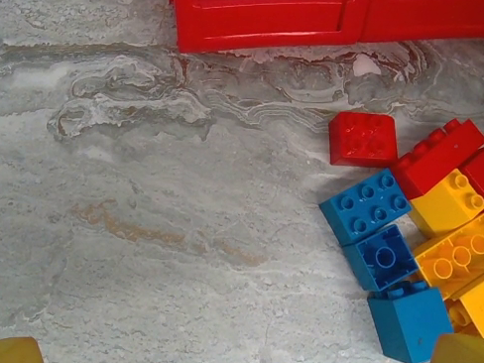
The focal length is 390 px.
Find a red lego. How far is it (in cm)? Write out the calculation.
Pixel: (361, 137)
Opposite edges: (329, 139), (395, 139)
Span in pixels = 395 - 329 = 66 px
Actual span ≈ 4.3 cm
Depth = focal length * actual span / span in pixels = 390 * 4.3 / 66 = 25.4 cm
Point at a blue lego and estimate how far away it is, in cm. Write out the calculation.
Pixel: (410, 317)
Opposite edges: (399, 288), (425, 361)
Span in pixels = sqrt((425 - 399)^2 + (361 - 288)^2) = 77 px
Actual span ≈ 4.3 cm
Depth = focal length * actual span / span in pixels = 390 * 4.3 / 77 = 21.8 cm
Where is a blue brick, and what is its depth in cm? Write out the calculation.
Pixel: (355, 213)
Opposite edges: (331, 227), (400, 189)
Span in pixels = sqrt((400 - 331)^2 + (227 - 189)^2) = 79 px
Actual span ≈ 5.1 cm
Depth = focal length * actual span / span in pixels = 390 * 5.1 / 79 = 25.2 cm
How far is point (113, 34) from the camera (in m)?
0.265
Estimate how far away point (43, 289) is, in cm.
23.1
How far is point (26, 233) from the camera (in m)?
0.235
